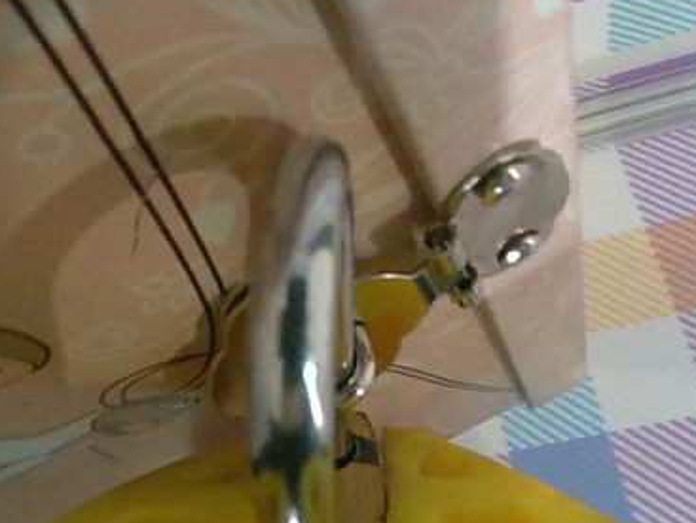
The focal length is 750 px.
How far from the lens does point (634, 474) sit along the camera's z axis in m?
0.66

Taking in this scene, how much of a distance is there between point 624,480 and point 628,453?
0.02m

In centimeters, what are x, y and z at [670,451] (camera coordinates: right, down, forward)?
(27.4, 16.1, 65.8)

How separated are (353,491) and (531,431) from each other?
653mm

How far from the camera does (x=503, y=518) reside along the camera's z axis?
0.07 m

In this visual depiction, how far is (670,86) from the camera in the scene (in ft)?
2.39

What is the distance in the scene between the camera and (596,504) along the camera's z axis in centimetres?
66.0

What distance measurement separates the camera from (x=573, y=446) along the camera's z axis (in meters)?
0.68

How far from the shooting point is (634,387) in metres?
0.68

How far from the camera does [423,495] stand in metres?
0.08

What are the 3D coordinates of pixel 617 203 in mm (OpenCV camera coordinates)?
(264, -57, 738)

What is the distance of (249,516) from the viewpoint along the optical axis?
0.07 meters
